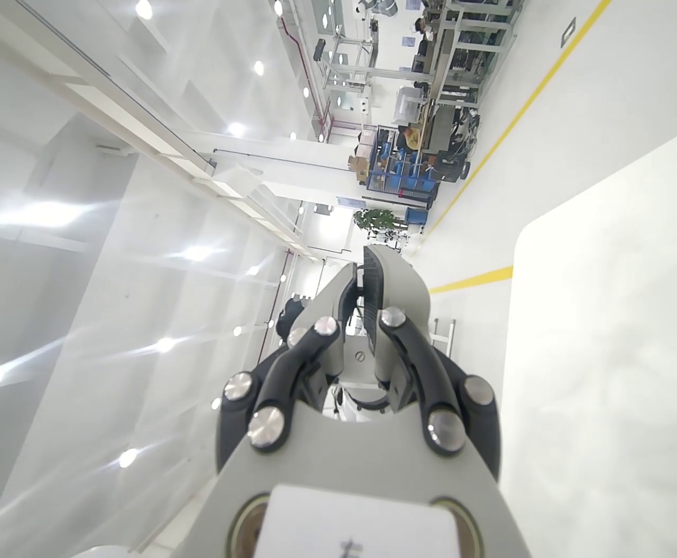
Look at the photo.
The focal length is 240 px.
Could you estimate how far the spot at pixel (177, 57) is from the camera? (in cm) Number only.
391.1

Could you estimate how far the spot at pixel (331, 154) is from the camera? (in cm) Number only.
557.0

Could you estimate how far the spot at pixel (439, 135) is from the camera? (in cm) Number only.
370.0

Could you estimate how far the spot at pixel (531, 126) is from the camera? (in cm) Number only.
190.5

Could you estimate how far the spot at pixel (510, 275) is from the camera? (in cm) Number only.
175.5

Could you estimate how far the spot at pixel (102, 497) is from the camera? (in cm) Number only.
358.5

